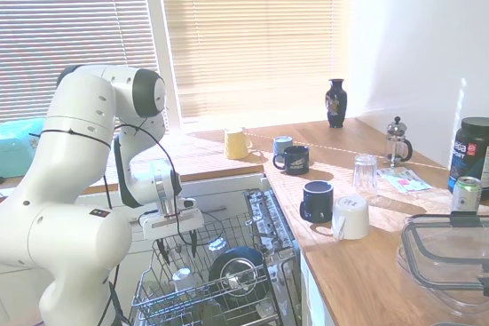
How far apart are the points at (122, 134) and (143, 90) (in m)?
0.243
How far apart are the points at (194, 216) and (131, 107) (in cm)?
55.1
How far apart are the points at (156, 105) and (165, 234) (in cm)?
55.6
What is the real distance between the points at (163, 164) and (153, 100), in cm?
42.2
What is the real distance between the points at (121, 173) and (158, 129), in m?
0.186
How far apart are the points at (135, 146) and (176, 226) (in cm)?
36.6
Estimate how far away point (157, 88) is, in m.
0.721
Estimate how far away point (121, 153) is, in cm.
91.7
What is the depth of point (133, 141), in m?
0.888
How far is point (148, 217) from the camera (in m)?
1.147
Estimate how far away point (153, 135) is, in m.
0.890
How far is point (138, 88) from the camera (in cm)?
69.6
